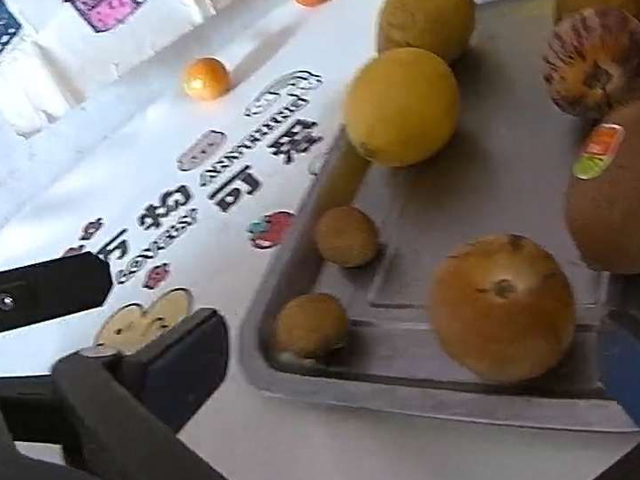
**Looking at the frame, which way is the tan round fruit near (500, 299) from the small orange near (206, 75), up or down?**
down

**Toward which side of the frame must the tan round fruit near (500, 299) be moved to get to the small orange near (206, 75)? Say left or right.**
left

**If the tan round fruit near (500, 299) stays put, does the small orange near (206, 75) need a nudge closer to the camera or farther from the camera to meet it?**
closer

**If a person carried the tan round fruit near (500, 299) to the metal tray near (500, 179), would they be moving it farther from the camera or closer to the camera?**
farther

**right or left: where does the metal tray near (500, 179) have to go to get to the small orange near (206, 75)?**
left

